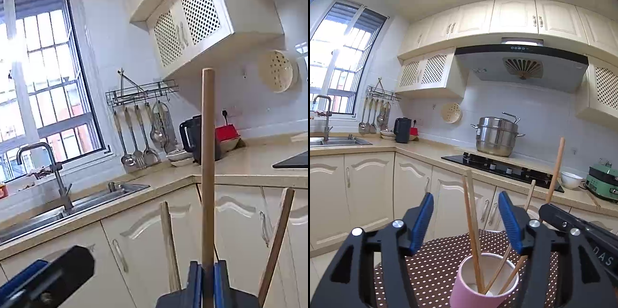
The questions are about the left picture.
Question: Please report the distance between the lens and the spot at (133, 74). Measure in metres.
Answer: about 1.764 metres

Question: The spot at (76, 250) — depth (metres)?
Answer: about 0.140 metres

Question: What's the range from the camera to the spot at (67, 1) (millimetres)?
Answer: about 1733 millimetres

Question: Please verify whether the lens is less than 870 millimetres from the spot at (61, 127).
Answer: no

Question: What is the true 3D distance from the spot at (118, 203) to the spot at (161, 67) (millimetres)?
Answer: about 1018 millimetres

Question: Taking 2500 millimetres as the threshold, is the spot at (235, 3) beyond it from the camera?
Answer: no

